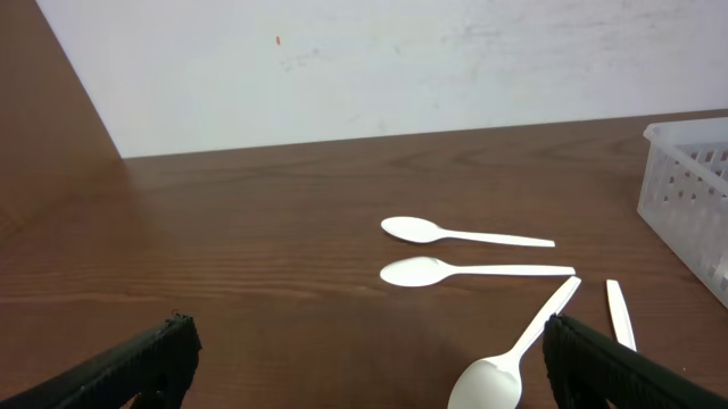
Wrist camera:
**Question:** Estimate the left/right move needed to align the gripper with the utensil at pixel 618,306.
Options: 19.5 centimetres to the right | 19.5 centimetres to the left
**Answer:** 19.5 centimetres to the right

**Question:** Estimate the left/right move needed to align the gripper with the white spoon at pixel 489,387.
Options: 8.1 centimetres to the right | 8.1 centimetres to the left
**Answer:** 8.1 centimetres to the right

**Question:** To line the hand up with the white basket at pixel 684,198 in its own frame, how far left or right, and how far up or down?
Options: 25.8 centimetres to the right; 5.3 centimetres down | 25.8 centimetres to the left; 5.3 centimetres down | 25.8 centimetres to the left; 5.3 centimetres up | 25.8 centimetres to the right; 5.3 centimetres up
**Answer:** 25.8 centimetres to the right; 5.3 centimetres down

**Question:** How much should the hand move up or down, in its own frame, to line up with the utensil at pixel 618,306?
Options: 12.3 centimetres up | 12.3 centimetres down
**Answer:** 12.3 centimetres down

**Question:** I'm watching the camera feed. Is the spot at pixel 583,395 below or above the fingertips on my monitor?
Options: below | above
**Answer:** below

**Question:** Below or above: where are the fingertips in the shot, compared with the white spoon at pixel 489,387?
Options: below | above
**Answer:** above

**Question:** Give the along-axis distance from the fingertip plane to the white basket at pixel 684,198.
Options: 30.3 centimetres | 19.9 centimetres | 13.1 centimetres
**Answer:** 19.9 centimetres

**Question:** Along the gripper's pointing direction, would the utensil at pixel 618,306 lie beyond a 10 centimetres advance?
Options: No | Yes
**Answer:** Yes

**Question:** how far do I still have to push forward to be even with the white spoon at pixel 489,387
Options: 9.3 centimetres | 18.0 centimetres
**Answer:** 9.3 centimetres

